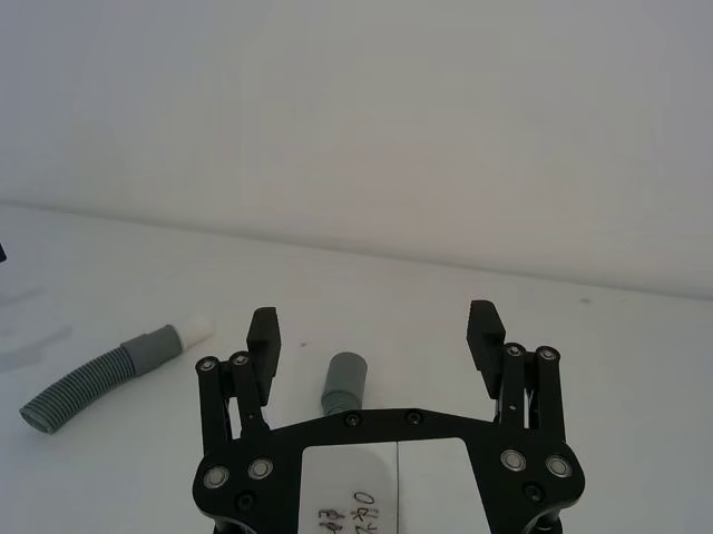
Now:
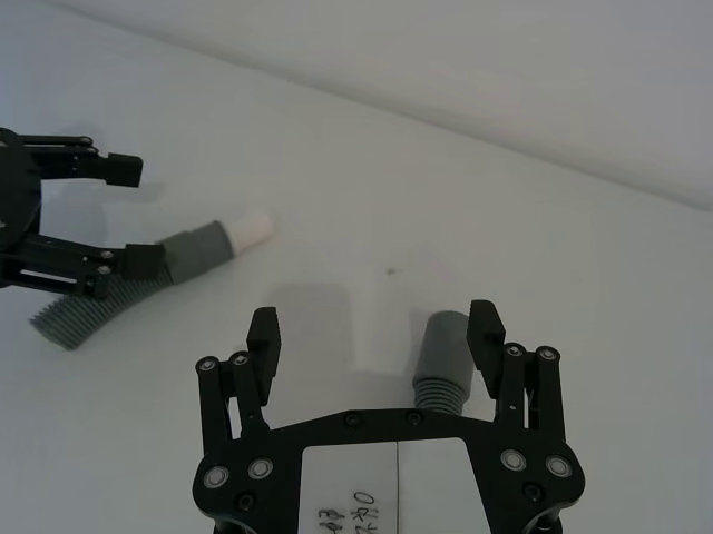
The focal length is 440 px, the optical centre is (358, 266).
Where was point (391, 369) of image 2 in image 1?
[306, 409]
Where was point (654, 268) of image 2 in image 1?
hidden
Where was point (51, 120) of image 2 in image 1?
[26, 280]
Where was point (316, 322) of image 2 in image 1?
hidden
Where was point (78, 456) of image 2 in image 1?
[62, 507]
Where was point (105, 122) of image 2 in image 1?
[71, 277]
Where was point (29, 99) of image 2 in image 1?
[6, 268]
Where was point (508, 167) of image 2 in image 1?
[379, 273]
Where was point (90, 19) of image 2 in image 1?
[55, 210]
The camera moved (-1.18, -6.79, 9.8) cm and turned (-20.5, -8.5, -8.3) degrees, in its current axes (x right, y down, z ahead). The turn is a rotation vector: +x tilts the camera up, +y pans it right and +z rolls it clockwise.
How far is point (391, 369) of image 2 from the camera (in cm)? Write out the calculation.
Same point in image 1: (306, 409)
Lens distortion: small
With the camera's turn undone = (306, 409) rotated by (20.5, 8.5, 8.3) degrees = (365, 243)
Parallax in y = 243 - 369 = -126 px
Pixels from centre = 243 - 266 = -23 px
Depth = (focal length * move down - pixels from centre * move ahead) / parallax = (440 * (-6.79) - (-23) * 9.8) / (-126) = (-2987.6 - (-225.4)) / (-126) = -2762.2 / (-126) = 21.9 cm
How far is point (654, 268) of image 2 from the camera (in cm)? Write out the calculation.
Same point in image 1: hidden, so can't triangulate
Estimated depth ~ 26.5 cm
